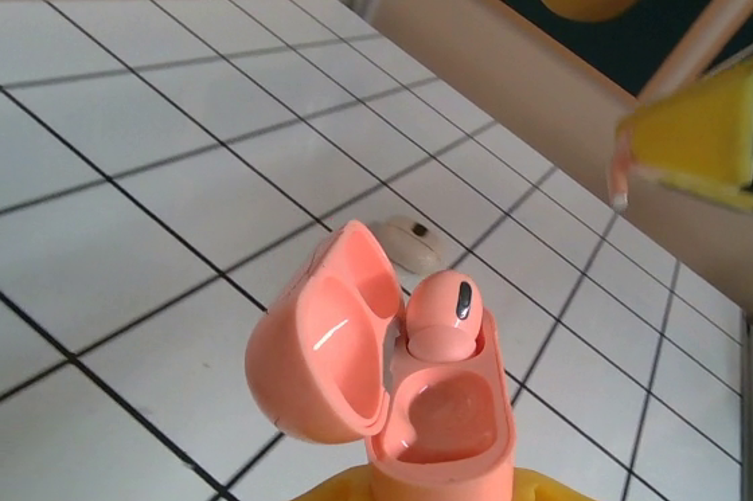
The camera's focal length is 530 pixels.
Question: Poking the seated earbud seen at [447, 305] so it drifts toward the lid: right or left side, as the camera sees it?
Answer: right

Question: Seen from the camera, does reaching the lid from its right put the hand between the seated earbud seen at [447, 305] and the lid?
Answer: yes

Question: Under the rule 'ignore the lid unless it is the farther of it and the seated earbud seen at [447, 305] from the lens', is the lid ignored?
Answer: yes

Question: To make the lid as far from the camera as the seated earbud seen at [447, 305], which way would the lid need to move, away from the camera or toward the camera?
Answer: away from the camera

